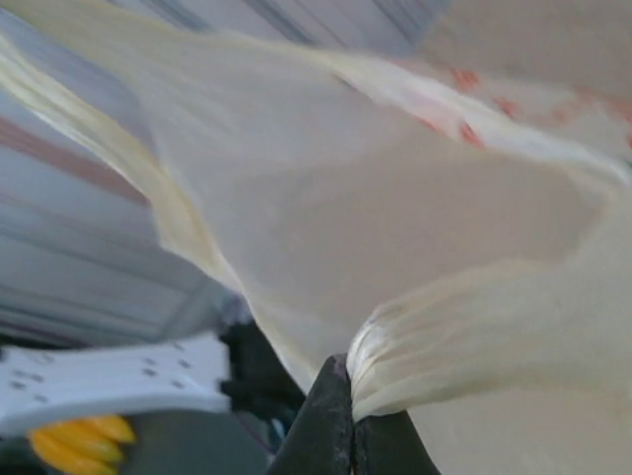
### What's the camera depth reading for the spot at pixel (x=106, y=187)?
Around 69.6 cm.

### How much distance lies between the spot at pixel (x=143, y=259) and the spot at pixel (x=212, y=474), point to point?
Around 31.0 cm.

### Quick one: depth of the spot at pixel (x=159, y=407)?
Around 47.5 cm.

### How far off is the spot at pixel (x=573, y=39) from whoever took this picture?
Around 52.6 cm.

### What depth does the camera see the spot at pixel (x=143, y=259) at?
Around 78.3 cm.

